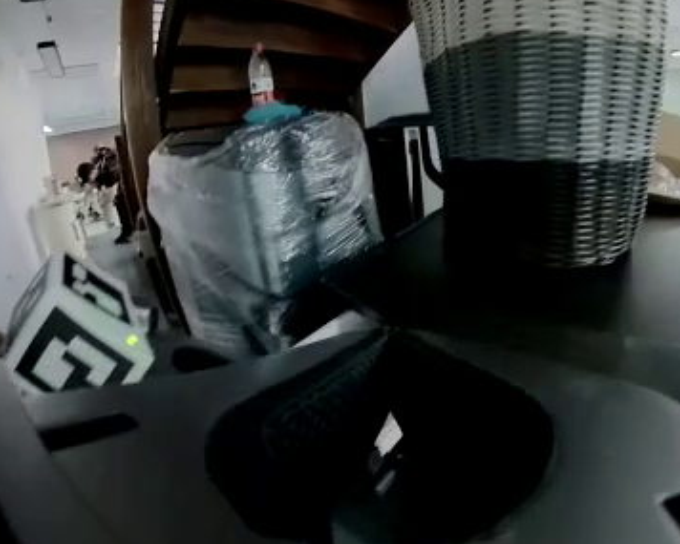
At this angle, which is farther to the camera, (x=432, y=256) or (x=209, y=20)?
(x=209, y=20)

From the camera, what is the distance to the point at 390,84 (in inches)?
63.59

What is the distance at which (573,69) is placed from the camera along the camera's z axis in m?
0.188

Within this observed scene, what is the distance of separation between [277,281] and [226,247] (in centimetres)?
15.1

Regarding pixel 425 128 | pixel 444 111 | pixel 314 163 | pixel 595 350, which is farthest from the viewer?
pixel 425 128

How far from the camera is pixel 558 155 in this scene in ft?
0.811

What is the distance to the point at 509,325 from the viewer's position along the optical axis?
0.834 ft

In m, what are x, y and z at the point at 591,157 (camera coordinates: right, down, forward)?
(0.281, -0.113, 0.229)

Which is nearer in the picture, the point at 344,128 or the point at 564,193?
the point at 564,193

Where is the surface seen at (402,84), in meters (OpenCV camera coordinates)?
(0.376, -1.193, 1.553)

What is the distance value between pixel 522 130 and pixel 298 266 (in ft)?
1.973

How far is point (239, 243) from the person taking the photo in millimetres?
694

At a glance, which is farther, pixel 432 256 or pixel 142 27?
pixel 142 27

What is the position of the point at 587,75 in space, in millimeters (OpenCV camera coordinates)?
(258, -193, 184)

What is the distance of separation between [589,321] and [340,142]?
693mm

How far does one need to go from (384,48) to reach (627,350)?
1.937 metres

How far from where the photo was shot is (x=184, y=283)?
0.928 metres

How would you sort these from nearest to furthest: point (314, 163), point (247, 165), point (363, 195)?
point (247, 165), point (314, 163), point (363, 195)

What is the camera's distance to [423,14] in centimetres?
30.5

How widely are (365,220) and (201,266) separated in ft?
1.612

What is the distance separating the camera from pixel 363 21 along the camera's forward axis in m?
1.150

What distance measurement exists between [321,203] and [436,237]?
0.356 m

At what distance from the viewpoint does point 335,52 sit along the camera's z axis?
1346 millimetres
